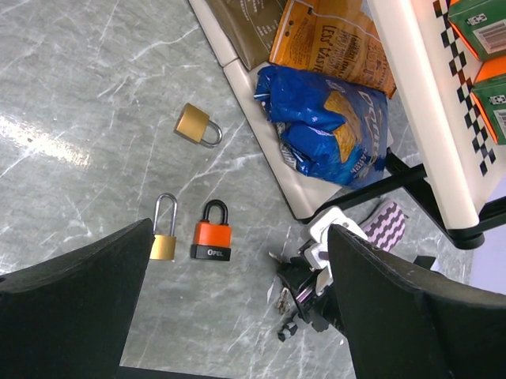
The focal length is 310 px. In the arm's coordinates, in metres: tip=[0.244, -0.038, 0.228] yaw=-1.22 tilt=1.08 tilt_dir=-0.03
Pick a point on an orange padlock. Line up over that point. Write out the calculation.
Orange padlock: at (213, 237)
Spot straight below the gripper: (130, 220)
Error right in the image ≈ 0.088 m
Error up in the image ≈ -0.018 m
Image right, in the arm's axes = (cos(yaw), sin(yaw)) = (cos(-1.22), sin(-1.22)) = (0.344, -0.939)
Image up, in the arm's axes = (-sin(yaw), cos(yaw)) = (0.939, 0.344)
Move = error right × image right + error up × image up = 0.088 × (0.344, -0.939) + (-0.018) × (0.939, 0.344) = (0.013, -0.089) m
New position = tip + move = (0.244, -0.038) + (0.013, -0.089) = (0.257, -0.127) m
Length of the move = √(0.013² + (-0.089)²) = 0.090 m
Lined up before the move (within 0.02 m)? 0.090 ≥ 0.02, so no
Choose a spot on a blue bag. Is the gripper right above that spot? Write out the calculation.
Blue bag: at (334, 133)
Spot straight below the gripper: (130, 220)
Error right in the image ≈ 0.177 m
Error up in the image ≈ 0.096 m
Image right, in the arm's axes = (cos(yaw), sin(yaw)) = (cos(-1.22), sin(-1.22)) = (0.344, -0.939)
Image up, in the arm's axes = (-sin(yaw), cos(yaw)) = (0.939, 0.344)
Move = error right × image right + error up × image up = 0.177 × (0.344, -0.939) + 0.096 × (0.939, 0.344) = (0.151, -0.133) m
New position = tip + move = (0.244, -0.038) + (0.151, -0.133) = (0.395, -0.171) m
Length of the move = √(0.151² + (-0.133)²) = 0.201 m
Lined up (within 0.02 m)? 0.201 ≥ 0.02, so no
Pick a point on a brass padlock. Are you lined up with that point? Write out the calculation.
Brass padlock: at (192, 124)
Spot straight below the gripper: (130, 220)
Error right in the image ≈ 0.060 m
Error up in the image ≈ 0.111 m
Image right, in the arm's axes = (cos(yaw), sin(yaw)) = (cos(-1.22), sin(-1.22)) = (0.344, -0.939)
Image up, in the arm's axes = (-sin(yaw), cos(yaw)) = (0.939, 0.344)
Move = error right × image right + error up × image up = 0.060 × (0.344, -0.939) + 0.111 × (0.939, 0.344) = (0.125, -0.018) m
New position = tip + move = (0.244, -0.038) + (0.125, -0.018) = (0.369, -0.056) m
Length of the move = √(0.125² + (-0.018)²) = 0.126 m
Lined up (within 0.02 m)? 0.126 ≥ 0.02, so no
